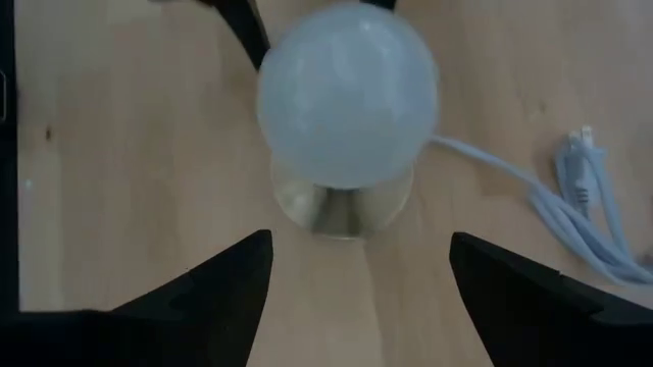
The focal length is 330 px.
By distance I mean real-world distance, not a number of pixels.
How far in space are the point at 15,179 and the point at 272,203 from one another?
193 millimetres

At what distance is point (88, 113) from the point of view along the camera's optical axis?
0.25 meters

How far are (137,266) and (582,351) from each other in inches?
9.89

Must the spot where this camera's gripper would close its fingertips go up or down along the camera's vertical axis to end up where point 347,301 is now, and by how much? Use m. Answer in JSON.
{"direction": "down", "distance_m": 0.060}

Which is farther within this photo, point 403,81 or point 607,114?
point 607,114

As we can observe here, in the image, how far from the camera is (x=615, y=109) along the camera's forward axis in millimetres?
237

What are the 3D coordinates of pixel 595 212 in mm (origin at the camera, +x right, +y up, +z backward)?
(182, -19, -226)

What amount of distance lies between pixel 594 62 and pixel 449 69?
0.351 ft

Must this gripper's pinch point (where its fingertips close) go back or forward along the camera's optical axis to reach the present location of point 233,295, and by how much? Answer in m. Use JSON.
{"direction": "back", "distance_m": 0.034}

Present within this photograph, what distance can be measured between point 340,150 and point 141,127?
0.21 metres

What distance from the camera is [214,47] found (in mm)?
255

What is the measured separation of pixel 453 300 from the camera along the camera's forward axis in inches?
8.68

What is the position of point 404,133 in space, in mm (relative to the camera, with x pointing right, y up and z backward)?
(22, 16, -100)

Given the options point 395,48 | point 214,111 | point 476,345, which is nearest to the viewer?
point 395,48

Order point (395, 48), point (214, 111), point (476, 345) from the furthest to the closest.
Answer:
point (214, 111)
point (476, 345)
point (395, 48)

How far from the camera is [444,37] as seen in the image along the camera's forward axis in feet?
0.82

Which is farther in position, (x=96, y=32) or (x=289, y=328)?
(x=96, y=32)

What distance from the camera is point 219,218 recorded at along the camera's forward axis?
0.771 ft

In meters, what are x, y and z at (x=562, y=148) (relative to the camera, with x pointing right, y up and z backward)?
(0.165, 0.026, -0.234)

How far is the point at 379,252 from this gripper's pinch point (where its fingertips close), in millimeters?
124

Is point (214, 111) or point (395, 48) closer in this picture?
point (395, 48)

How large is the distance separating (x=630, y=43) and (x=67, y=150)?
426 mm

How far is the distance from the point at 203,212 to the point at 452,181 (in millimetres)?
177

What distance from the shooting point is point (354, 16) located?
9.6 cm

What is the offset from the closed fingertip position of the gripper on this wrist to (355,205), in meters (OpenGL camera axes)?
(0.007, 0.005, -0.121)

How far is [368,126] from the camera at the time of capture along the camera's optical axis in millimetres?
97

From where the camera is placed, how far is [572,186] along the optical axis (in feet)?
0.73
